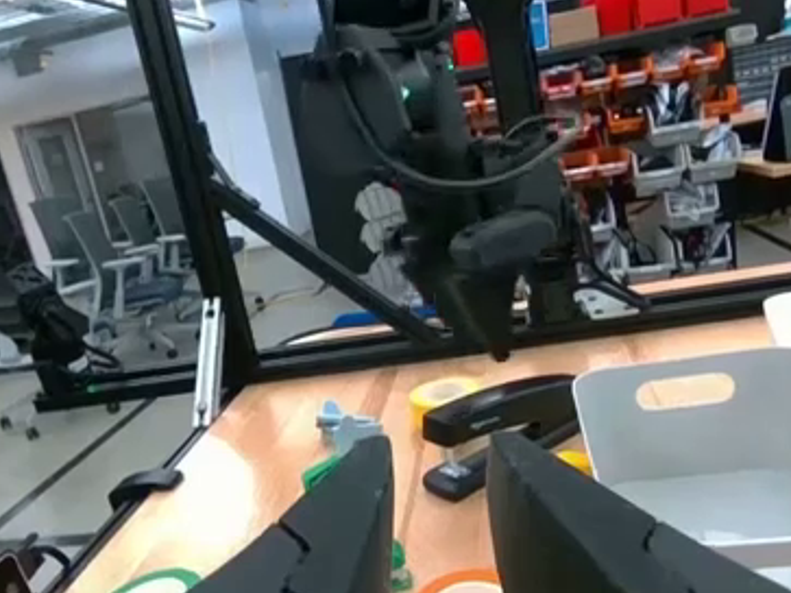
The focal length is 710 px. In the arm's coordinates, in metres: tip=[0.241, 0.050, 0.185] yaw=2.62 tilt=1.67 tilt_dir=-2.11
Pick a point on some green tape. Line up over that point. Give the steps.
Green tape: at (155, 585)
Where the gripper would land: below the image
Offset right in the image: about -0.175 m
Offset up in the image: about 0.263 m
Image right, in the arm's axes = (cos(yaw), sin(yaw)) = (cos(2.62), sin(2.62)) = (-0.867, 0.498)
Image up, in the arm's axes = (-sin(yaw), cos(yaw)) = (-0.498, -0.867)
Move = offset right * image right + offset up * image up = -0.175 * (-0.867, 0.498) + 0.263 * (-0.498, -0.867) = (0.021, -0.315) m
Goal = tip + move = (0.241, 0.050) + (0.021, -0.315) = (0.262, -0.265) m
Length of the move = sqrt(0.021^2 + (-0.315)^2) = 0.316 m
Lined up before the move (within 0.02 m)? 0.316 >= 0.02, so no
